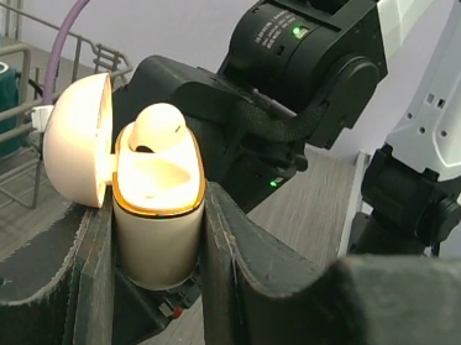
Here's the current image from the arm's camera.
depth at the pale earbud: 0.128 m
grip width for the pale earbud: 0.015 m
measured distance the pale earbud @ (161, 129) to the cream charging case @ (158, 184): 0.020 m
